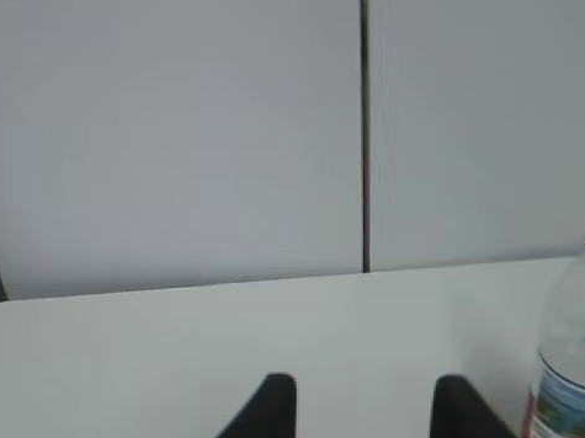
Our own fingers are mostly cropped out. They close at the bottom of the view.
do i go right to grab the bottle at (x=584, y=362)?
Yep.

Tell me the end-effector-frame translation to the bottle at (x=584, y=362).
Right 13.1 cm, down 12.0 cm and forward 21.4 cm.

